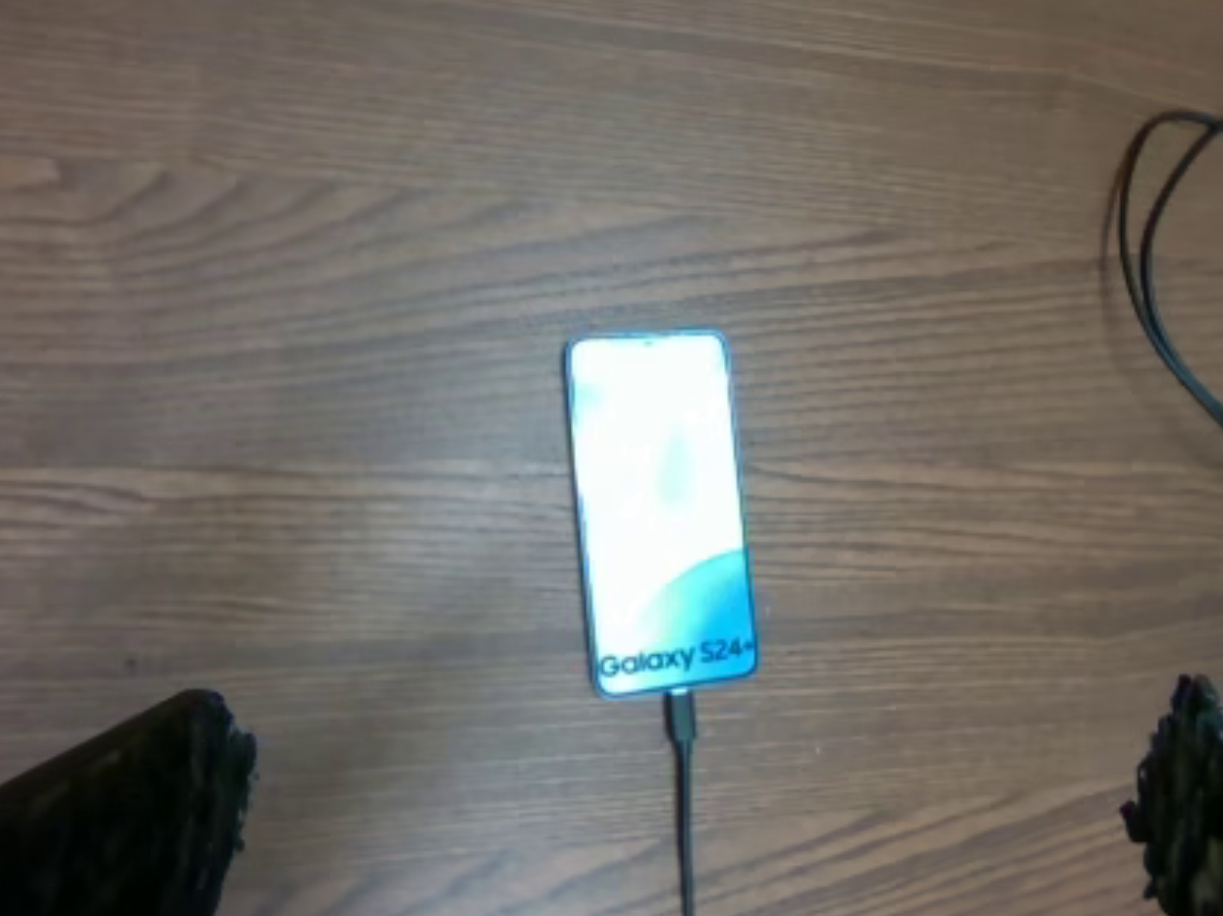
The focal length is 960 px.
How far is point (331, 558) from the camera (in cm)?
39.1
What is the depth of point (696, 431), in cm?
43.7
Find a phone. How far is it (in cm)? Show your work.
Position in the image: (652, 378)
Opposite edges: (643, 335), (677, 687)
Apparent size = sqrt((677 - 643)^2 + (687 - 335)^2) = 354 px
Actual size ≈ 15.7 cm
Distance from the camera = focal length * actual size / apparent size = 960 * 15.7 / 354 = 42.6 cm
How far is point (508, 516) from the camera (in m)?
0.415
